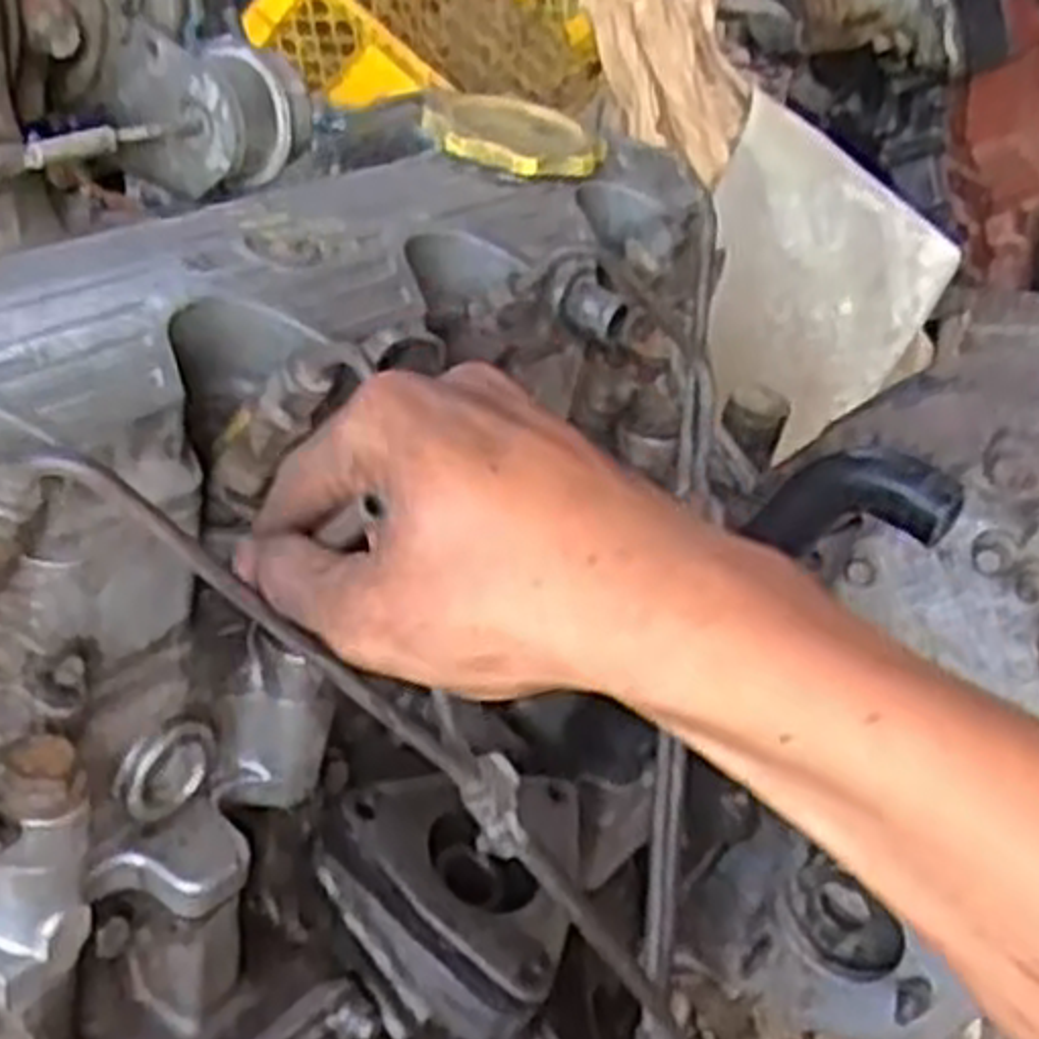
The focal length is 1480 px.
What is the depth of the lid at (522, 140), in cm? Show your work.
Edges: (421, 110), (603, 158)
Physical span: about 8.0 cm
Span in pixels = sqrt((603 - 421)^2 + (158 - 110)^2) = 188 px
Depth = focal length * physical span / span in pixels = 1480 * 8.0 / 188 = 63.0 cm
